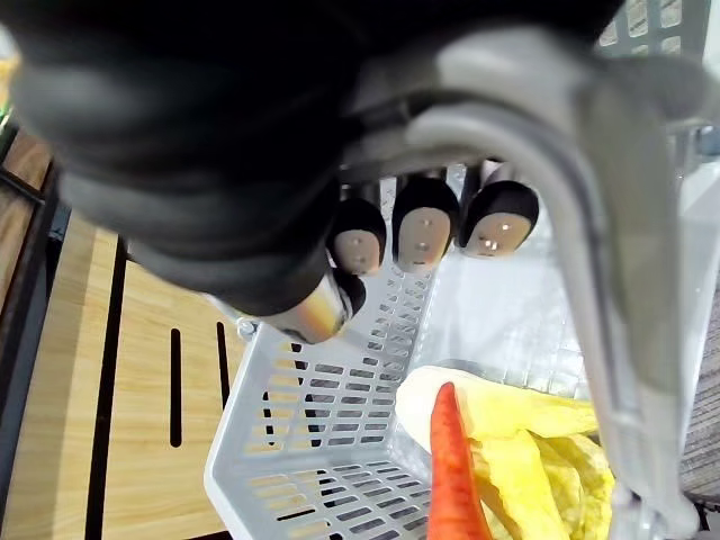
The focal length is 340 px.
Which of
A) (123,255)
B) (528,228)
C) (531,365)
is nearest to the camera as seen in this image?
(528,228)

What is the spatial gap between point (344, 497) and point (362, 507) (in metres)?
0.017

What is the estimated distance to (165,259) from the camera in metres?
0.070

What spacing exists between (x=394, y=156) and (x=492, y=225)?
0.041 m

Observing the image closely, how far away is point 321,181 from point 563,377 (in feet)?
0.954

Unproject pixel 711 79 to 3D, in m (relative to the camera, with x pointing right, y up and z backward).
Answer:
(0.085, 0.048, -0.077)

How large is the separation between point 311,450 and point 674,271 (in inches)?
11.93

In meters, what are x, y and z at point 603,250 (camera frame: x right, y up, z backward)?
(0.045, 0.006, -0.061)

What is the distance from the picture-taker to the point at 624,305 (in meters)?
0.065

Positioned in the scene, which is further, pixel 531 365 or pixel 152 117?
pixel 531 365

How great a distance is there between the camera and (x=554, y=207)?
0.062 m

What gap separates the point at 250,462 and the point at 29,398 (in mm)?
344

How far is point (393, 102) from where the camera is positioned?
62 mm

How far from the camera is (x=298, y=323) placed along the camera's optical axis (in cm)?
9.4

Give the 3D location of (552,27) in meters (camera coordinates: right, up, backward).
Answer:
(0.030, 0.038, -0.050)

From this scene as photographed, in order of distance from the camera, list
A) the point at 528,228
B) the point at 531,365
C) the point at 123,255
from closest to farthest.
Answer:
the point at 528,228, the point at 531,365, the point at 123,255

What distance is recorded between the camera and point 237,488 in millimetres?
255

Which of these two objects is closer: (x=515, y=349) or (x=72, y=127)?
(x=72, y=127)

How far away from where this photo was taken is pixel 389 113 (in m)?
0.063

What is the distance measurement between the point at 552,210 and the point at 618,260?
0.014 m

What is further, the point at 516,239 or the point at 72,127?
the point at 516,239

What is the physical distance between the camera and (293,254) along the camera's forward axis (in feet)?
0.226

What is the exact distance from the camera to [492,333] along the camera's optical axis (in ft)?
1.069
